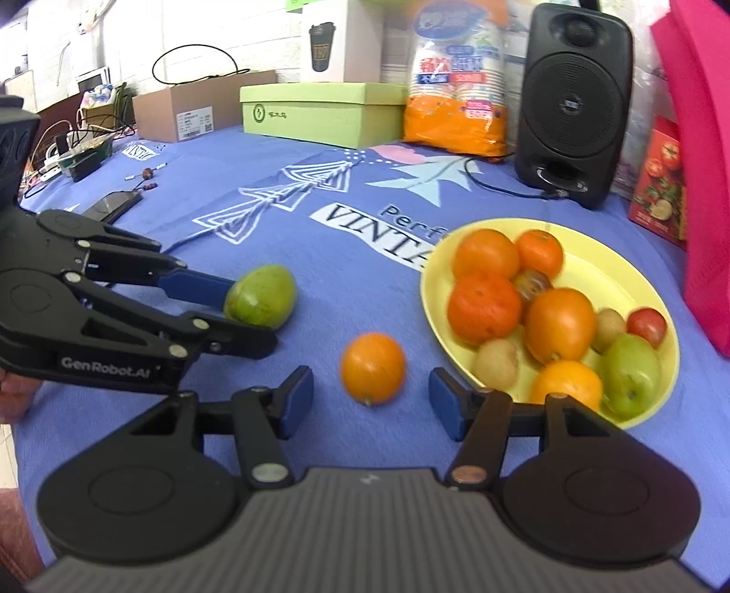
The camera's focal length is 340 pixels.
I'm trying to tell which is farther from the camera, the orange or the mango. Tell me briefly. The mango is further away.
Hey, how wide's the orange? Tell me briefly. 2.9 centimeters, roughly.
